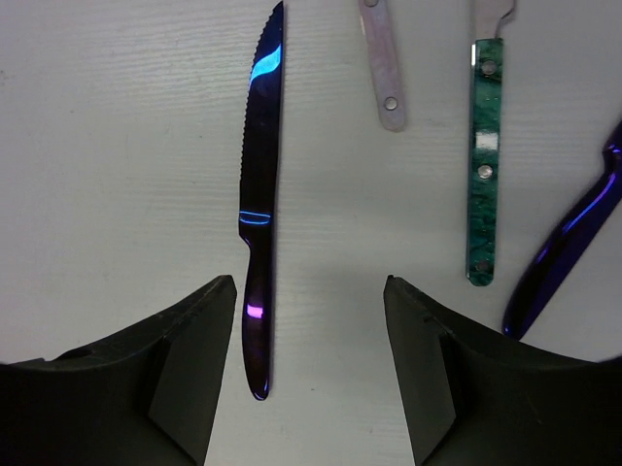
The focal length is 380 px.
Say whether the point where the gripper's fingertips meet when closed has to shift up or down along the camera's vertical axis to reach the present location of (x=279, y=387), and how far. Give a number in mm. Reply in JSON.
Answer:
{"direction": "down", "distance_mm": 73}

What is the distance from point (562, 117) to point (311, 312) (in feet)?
0.51

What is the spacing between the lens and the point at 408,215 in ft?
0.64

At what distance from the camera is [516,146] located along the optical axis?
0.587 ft

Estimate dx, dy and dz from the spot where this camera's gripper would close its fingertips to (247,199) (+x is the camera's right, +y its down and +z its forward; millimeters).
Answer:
(-32, -38, 54)

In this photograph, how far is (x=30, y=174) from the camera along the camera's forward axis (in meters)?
0.22

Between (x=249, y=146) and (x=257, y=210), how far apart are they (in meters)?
0.03

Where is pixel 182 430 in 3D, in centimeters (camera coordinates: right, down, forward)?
(-3.0, 4.8, 9.1)

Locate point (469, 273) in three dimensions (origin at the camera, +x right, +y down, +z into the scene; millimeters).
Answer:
(81, 21, 190)

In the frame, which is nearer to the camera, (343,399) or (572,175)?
(572,175)

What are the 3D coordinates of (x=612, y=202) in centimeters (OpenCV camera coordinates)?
(14.1, -1.3, 17.5)

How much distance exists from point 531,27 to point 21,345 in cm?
34.3

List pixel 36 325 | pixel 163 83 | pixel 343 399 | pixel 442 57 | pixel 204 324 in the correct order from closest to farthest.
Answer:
pixel 204 324 < pixel 442 57 < pixel 163 83 < pixel 343 399 < pixel 36 325

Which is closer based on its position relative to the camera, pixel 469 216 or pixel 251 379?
pixel 469 216

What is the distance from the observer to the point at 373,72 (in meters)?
0.18

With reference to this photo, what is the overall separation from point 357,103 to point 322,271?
0.09 meters

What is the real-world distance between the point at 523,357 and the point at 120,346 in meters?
0.08

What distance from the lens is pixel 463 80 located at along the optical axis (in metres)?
0.18

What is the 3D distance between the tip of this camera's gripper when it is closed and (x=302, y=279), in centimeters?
6.2

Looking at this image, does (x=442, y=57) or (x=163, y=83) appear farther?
(x=163, y=83)

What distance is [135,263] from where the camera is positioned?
0.736 feet

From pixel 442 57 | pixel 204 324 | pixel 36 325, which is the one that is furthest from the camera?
pixel 36 325

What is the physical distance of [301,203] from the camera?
20.1 centimetres

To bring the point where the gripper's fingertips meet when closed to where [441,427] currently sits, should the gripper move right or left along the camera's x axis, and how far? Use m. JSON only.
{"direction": "right", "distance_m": 0.029}

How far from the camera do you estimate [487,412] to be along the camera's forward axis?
0.06 metres

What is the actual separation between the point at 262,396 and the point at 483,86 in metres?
0.20

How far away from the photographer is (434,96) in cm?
17.9
